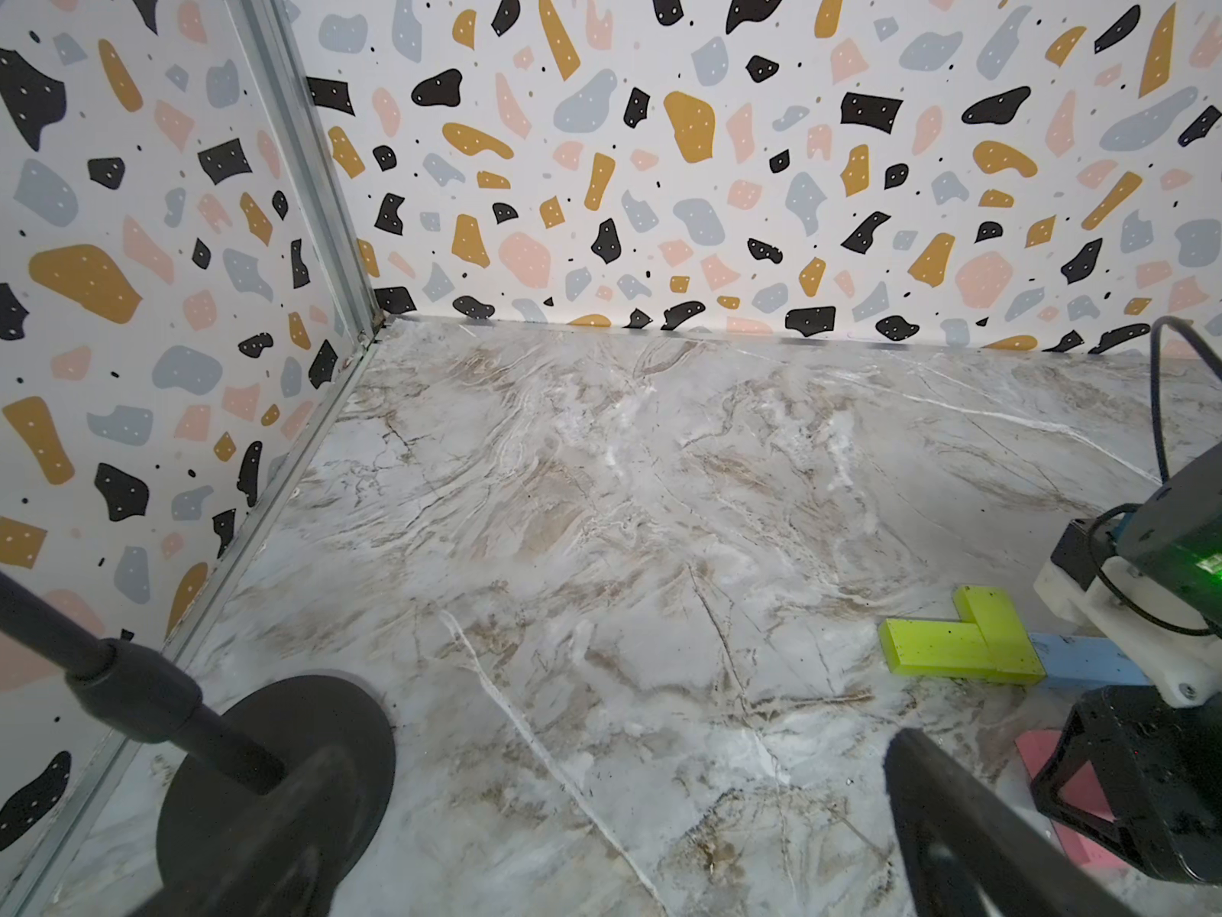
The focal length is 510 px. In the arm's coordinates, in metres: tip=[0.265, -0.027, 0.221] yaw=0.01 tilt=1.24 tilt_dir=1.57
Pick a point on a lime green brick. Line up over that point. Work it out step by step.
Lime green brick: at (985, 606)
Spot straight below the gripper: (590, 915)
Offset right in the image ≈ 0.260 m
Offset up in the image ≈ 0.150 m
Image right, in the arm's axes = (cos(yaw), sin(yaw)) = (cos(0.01), sin(0.01)) = (1.000, 0.010)
Image up, in the arm's axes = (-sin(yaw), cos(yaw)) = (-0.010, 1.000)
Move = offset right × image right + offset up × image up = 0.260 × (1.000, 0.010) + 0.150 × (-0.010, 1.000) = (0.259, 0.153) m
Target = tip + move = (0.265, -0.027) + (0.259, 0.153) = (0.524, 0.126) m
Length of the move = √(0.259² + 0.153²) = 0.301 m
Already lined up (within 0.02 m)? 0.301 ≥ 0.02, so no
